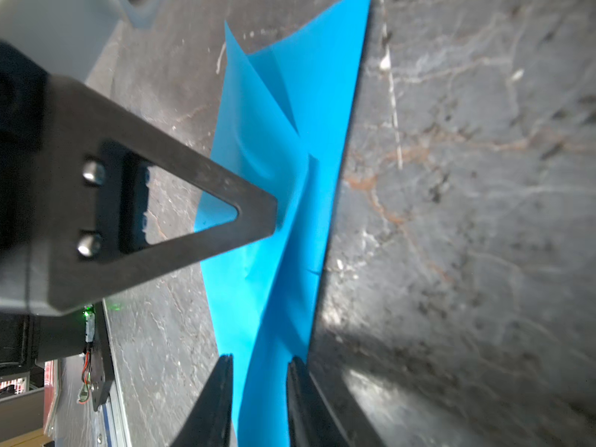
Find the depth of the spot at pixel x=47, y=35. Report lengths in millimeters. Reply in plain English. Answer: The spot at pixel x=47, y=35 appears at a camera distance of 75 millimeters.
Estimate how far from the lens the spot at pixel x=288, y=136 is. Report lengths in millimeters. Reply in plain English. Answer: From the viewpoint of this photo, the spot at pixel x=288, y=136 is 111 millimeters away.
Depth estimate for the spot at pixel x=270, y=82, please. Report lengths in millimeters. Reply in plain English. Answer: Measured from the camera, the spot at pixel x=270, y=82 is 124 millimeters away.
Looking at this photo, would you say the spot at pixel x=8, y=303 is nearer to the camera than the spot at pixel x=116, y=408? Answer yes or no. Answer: yes
